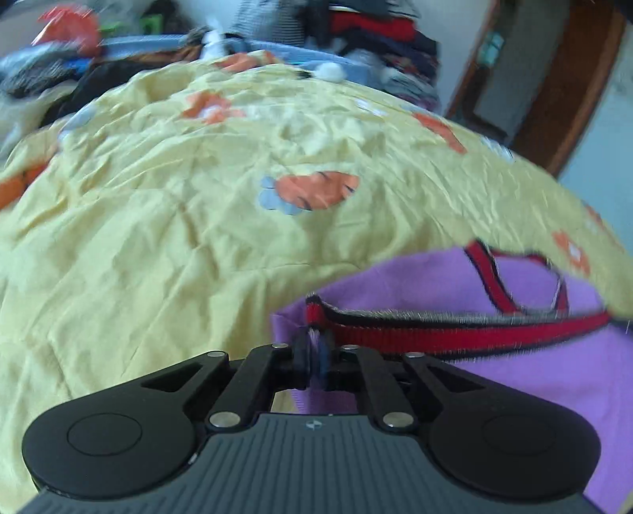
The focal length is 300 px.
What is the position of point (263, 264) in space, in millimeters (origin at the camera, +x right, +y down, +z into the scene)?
(-32, 0, 186)

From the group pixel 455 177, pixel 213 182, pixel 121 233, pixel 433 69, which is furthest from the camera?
pixel 433 69

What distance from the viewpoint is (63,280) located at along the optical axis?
13.9 centimetres

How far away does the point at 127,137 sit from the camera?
0.238m

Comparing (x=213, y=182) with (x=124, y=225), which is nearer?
(x=124, y=225)

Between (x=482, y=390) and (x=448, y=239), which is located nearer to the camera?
(x=482, y=390)

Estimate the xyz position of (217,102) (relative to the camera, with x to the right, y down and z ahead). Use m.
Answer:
(-0.124, -0.209, 0.325)

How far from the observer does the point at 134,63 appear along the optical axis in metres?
0.384

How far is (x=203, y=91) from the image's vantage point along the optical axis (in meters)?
0.329

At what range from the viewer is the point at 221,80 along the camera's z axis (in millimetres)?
385

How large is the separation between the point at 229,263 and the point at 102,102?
30.1 cm

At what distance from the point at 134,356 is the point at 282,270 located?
104mm

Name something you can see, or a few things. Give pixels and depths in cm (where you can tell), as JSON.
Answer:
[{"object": "red trim band", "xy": [455, 336]}, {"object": "crumpled yellow bedsheet", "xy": [166, 245], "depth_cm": 17.5}]

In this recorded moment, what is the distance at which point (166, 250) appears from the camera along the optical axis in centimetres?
17.3

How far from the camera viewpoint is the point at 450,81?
1.796m

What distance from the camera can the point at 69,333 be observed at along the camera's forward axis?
0.121 meters

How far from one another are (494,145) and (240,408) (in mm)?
734

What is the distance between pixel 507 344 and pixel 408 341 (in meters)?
0.092
